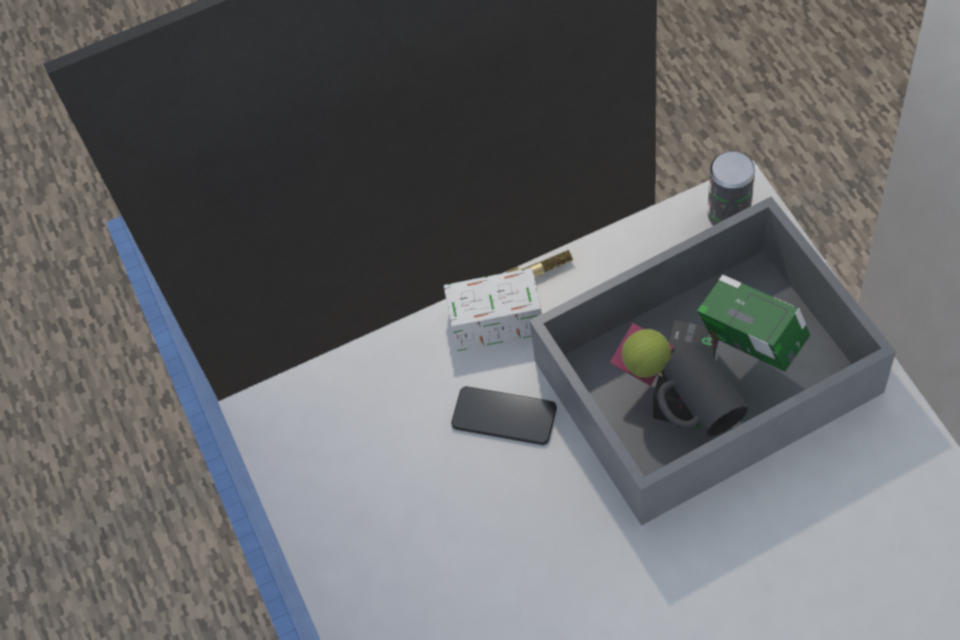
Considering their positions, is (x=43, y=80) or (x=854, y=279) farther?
(x=43, y=80)

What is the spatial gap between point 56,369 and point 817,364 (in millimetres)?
1751

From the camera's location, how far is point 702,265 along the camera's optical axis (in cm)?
225.3

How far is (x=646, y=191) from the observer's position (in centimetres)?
299.0

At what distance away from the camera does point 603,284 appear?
217.4 cm

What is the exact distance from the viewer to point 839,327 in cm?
218.2

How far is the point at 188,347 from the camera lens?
82.61 inches

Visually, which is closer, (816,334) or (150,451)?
(816,334)

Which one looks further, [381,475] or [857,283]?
[857,283]

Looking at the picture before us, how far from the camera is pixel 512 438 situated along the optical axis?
86.27 inches

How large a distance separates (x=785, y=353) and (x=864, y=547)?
28.1 cm

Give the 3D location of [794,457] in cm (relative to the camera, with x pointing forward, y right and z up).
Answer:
(214.3, 43.8, -19.1)

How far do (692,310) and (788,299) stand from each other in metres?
0.142

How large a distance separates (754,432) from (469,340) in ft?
1.476

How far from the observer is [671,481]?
2040mm

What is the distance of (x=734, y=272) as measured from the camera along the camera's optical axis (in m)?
2.299

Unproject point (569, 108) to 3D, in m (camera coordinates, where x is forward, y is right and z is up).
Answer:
(2.666, 0.155, 0.366)
